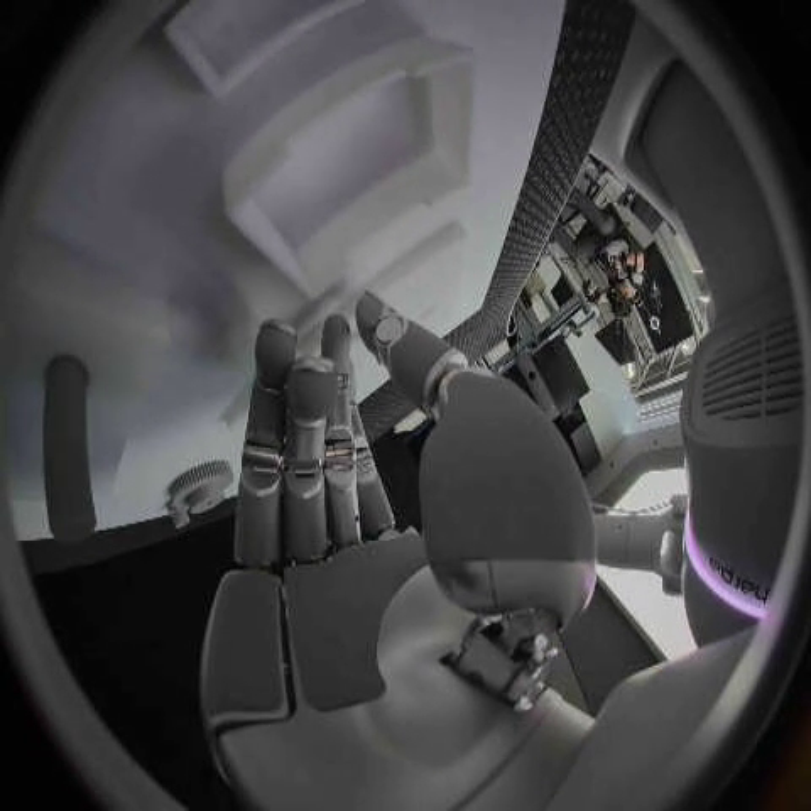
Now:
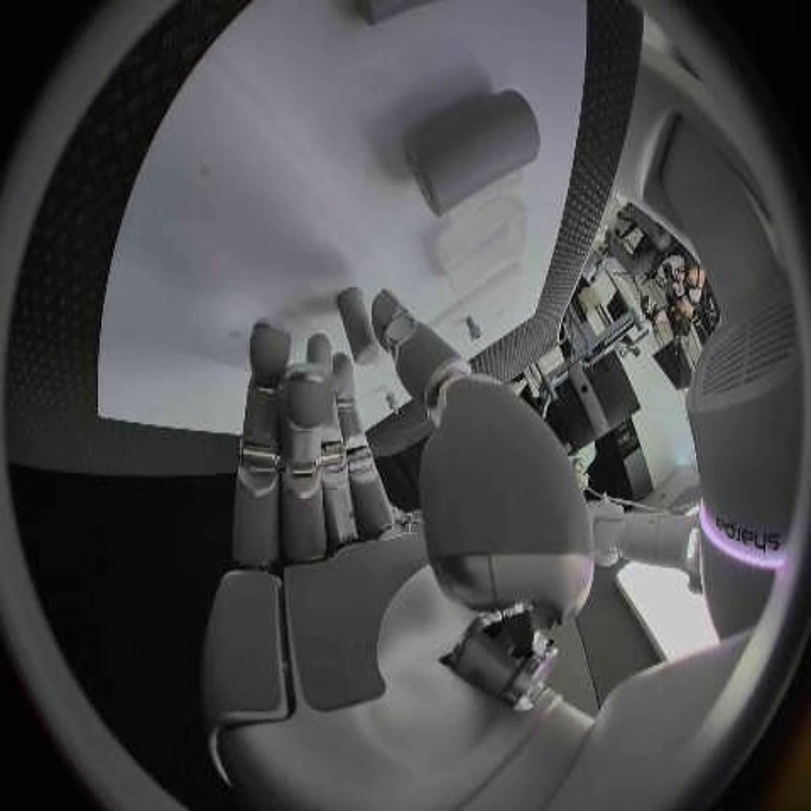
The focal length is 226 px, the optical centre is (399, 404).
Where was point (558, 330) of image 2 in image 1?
[507, 320]
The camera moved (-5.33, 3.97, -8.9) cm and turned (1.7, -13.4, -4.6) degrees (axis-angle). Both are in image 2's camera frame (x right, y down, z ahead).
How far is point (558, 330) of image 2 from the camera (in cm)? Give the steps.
Same point in image 1: (507, 320)
Lens distortion: too large to triangulate
Depth by eye ≈ 49.8 cm
